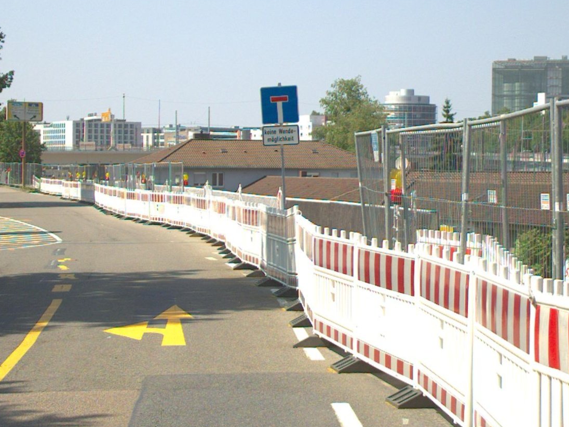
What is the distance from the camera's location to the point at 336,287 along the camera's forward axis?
1610 cm

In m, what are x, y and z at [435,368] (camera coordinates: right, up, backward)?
(1.03, -1.05, -12.17)

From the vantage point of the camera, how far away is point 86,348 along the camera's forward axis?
55.3 ft

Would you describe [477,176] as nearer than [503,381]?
No

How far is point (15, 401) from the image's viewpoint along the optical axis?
1290 centimetres

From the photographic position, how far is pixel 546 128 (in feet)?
34.5

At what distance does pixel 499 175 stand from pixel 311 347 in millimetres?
4455

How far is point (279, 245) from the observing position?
85.7ft

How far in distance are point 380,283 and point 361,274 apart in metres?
0.91

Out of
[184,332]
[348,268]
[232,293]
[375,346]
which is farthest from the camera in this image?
[232,293]

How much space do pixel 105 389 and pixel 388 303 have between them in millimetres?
2257

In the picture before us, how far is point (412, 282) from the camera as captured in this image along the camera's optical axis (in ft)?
41.8

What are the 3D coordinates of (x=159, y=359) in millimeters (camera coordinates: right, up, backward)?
(-1109, -1285, -15794)

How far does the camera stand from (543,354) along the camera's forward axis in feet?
26.1

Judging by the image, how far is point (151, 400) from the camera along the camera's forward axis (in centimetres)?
1274

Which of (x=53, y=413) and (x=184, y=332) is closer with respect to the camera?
(x=53, y=413)

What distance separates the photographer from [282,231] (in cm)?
2500

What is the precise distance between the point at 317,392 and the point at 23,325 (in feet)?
23.3

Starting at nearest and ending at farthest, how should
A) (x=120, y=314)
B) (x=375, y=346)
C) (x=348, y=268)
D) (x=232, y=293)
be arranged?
(x=375, y=346)
(x=348, y=268)
(x=120, y=314)
(x=232, y=293)

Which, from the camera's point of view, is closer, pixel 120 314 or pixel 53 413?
pixel 53 413

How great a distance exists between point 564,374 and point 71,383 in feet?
23.5

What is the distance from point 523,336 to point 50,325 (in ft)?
37.4

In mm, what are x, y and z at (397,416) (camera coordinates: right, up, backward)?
(758, -1351, -11950)
